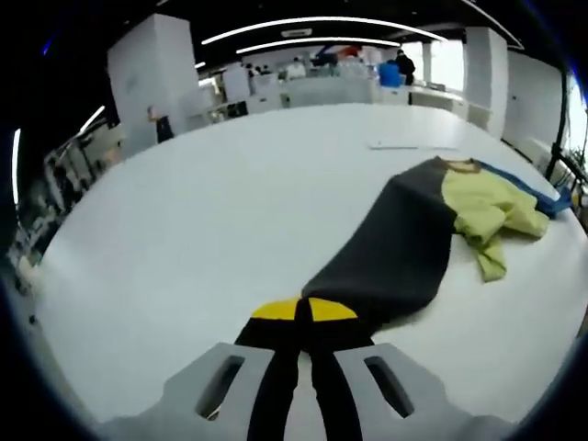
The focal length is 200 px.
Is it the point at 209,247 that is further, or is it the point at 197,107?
the point at 197,107

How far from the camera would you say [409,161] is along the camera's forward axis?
36.8 centimetres

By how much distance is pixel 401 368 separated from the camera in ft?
0.15

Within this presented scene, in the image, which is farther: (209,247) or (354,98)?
(354,98)

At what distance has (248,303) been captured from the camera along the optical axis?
0.18 meters

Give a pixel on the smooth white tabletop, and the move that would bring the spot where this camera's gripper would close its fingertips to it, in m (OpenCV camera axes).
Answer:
(211,220), offset (-0.146, -0.045, 0.175)

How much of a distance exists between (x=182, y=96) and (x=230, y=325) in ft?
10.21

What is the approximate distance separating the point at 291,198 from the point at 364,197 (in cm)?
11.5

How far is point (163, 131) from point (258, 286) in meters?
2.61

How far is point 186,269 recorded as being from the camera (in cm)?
22.6

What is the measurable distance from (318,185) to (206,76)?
6.03 meters

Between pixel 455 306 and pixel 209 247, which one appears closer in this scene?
pixel 455 306

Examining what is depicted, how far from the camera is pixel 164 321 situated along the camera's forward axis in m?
0.17

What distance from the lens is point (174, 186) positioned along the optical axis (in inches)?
17.26

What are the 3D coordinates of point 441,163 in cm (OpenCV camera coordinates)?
(29.2, -11.1, 32.0)

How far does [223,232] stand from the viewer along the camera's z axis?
0.27m

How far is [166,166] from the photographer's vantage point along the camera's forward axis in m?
0.59

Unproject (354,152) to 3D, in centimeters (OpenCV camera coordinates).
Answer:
(12.0, -14.9, 41.8)
